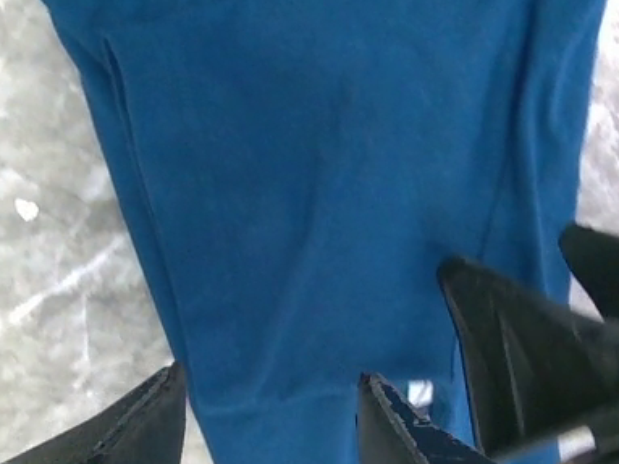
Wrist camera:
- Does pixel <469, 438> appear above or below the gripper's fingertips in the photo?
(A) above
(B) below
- B
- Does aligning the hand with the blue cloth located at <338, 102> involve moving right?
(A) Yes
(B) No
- A
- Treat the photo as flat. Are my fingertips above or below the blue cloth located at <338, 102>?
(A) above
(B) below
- B
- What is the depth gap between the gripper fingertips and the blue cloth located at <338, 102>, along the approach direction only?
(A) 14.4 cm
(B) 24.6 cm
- A
